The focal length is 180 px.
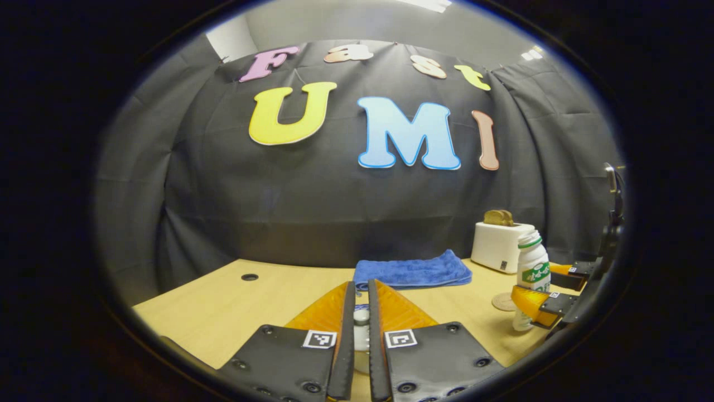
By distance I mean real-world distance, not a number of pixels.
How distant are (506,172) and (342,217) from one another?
2.541ft

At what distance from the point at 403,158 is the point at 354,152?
0.545 feet

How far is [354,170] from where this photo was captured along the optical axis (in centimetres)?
56.8

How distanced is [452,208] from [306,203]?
0.511 metres

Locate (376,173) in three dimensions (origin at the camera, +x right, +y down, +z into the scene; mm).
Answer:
(61, -122, 571)

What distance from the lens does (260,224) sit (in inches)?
21.77

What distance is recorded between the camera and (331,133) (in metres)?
0.564

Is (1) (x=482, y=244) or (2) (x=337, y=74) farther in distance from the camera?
(2) (x=337, y=74)

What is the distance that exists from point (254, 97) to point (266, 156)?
0.366 metres

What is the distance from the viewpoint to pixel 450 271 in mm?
447

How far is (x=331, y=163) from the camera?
22.21 inches

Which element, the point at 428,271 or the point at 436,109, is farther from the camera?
the point at 436,109

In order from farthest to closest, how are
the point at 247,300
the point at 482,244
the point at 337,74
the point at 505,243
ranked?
the point at 337,74
the point at 482,244
the point at 505,243
the point at 247,300

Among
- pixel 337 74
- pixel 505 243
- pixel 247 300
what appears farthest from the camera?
pixel 337 74

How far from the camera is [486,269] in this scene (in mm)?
468

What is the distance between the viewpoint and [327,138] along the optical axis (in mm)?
563

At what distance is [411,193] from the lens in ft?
1.894

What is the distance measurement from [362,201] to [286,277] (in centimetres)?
37.3

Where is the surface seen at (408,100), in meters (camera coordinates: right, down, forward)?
(0.200, -0.482, 0.579)

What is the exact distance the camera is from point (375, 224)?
0.576 metres

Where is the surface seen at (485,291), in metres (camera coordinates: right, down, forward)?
(0.343, 0.260, 0.335)

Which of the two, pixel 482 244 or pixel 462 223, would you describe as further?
pixel 462 223

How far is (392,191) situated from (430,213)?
0.159 metres
